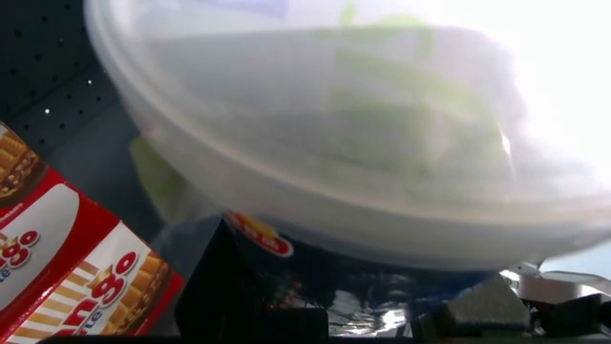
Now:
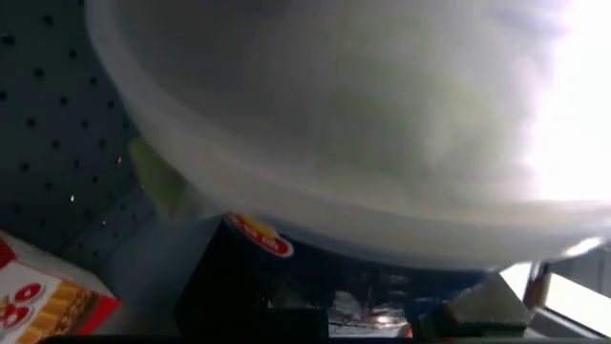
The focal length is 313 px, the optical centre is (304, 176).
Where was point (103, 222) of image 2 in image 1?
[47, 109]
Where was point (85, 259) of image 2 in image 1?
[31, 142]
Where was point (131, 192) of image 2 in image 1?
[77, 82]
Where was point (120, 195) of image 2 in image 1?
[66, 82]
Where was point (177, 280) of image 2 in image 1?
[124, 168]
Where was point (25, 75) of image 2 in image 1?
out of view
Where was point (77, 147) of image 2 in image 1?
[18, 16]
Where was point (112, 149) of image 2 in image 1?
[55, 29]
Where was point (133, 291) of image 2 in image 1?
[81, 176]
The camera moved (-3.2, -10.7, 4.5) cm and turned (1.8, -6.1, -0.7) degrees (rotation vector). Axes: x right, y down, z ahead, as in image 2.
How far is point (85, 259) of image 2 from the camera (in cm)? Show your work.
In image 1: (31, 142)
Lens distortion: small
Without the rotation = (31, 142) rotated by (-1.8, 6.1, 0.7) degrees = (86, 151)
Parallax in y = 151 - 259 = -108 px
Pixels from centre = 151 - 176 = -25 px
Depth = (focal length · move down - pixels from centre · move ahead) / parallax = (313 · (-10.7) - (-25) · 4.5) / (-108) = (-3349.1 - (-112.5)) / (-108) = -3236.6 / (-108) = 30.0 cm
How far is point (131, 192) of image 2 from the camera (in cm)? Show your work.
In image 1: (77, 82)
Lens distortion: small
Without the rotation = (77, 82) rotated by (-1.8, 6.1, 0.7) degrees = (127, 96)
Parallax in y = 96 - 192 = -96 px
Pixels from centre = 96 - 176 = -80 px
Depth = (focal length · move down - pixels from centre · move ahead) / parallax = (313 · (-10.7) - (-80) · 4.5) / (-96) = (-3349.1 - (-360)) / (-96) = -2989.1 / (-96) = 31.1 cm
